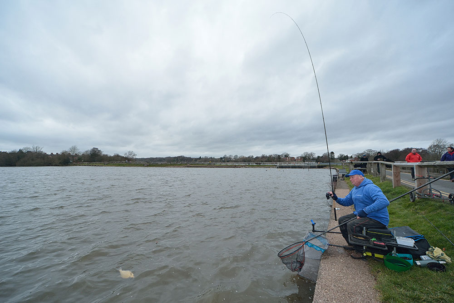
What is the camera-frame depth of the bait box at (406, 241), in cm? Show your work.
Opposite edges: (395, 239), (414, 242)
True span across the line of sight ≈ 37.2 cm
Apparent span = √((414 - 395)² + (242 - 239)²) = 19 px
Focal length ≈ 190 px
Depth = focal length × true span / apparent span = 190 × 37.2 / 19 = 372.0 cm
